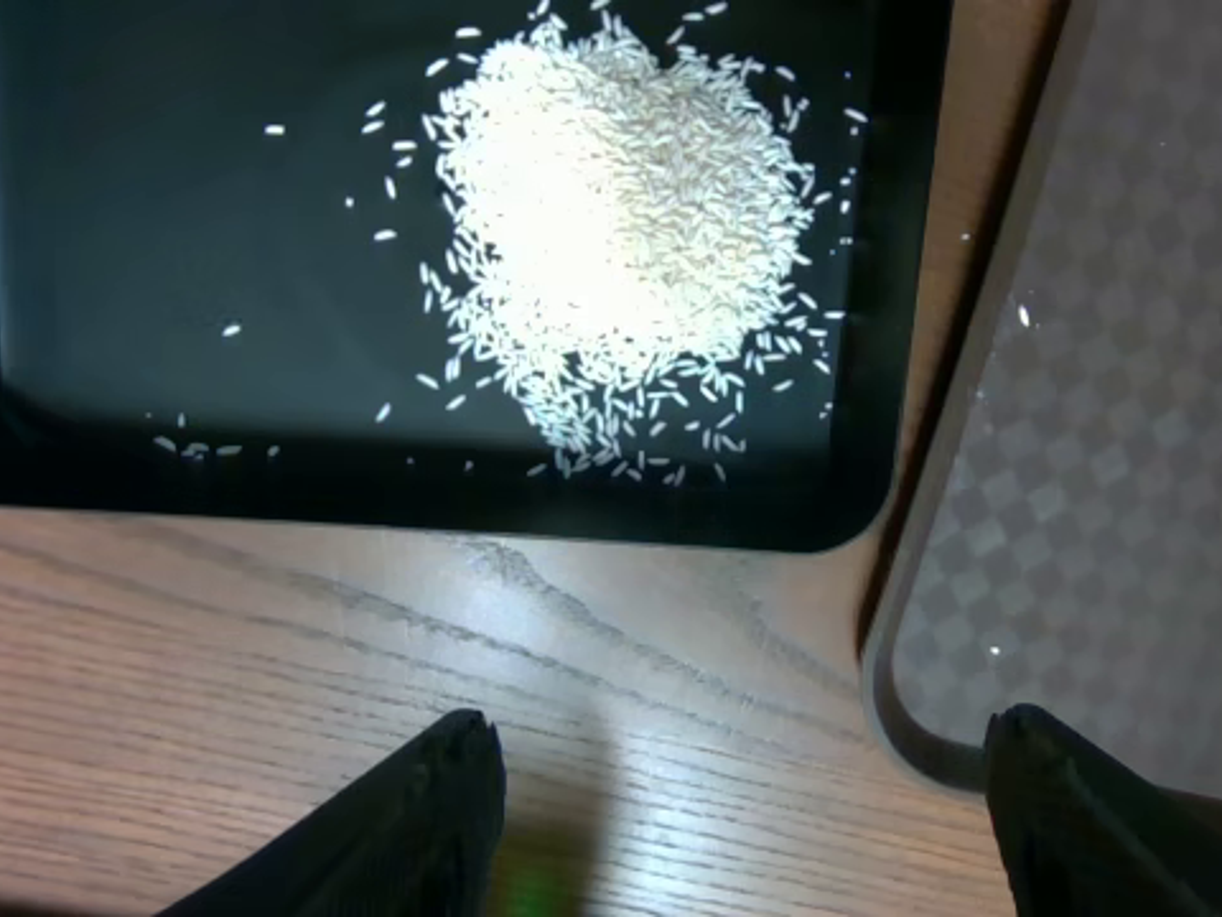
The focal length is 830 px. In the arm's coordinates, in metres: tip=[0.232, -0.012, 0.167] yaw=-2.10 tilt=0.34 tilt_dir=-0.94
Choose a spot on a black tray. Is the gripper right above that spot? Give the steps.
Black tray: at (128, 227)
Going straight down, the gripper lands at: (657, 485)
Offset right in the image ≈ -0.152 m
Offset up in the image ≈ 0.078 m
Image right, in the arm's axes = (cos(yaw), sin(yaw)) = (cos(-2.10), sin(-2.10)) = (-0.505, -0.863)
Image up, in the arm's axes = (-sin(yaw), cos(yaw)) = (0.863, -0.505)
Move = offset right * image right + offset up * image up = -0.152 * (-0.505, -0.863) + 0.078 * (0.863, -0.505) = (0.144, 0.092) m
New position = tip + move = (0.232, -0.012) + (0.144, 0.092) = (0.376, 0.080) m
Length of the move = sqrt(0.144^2 + 0.092^2) = 0.171 m
Lined up (within 0.02 m)? 0.171 >= 0.02, so no
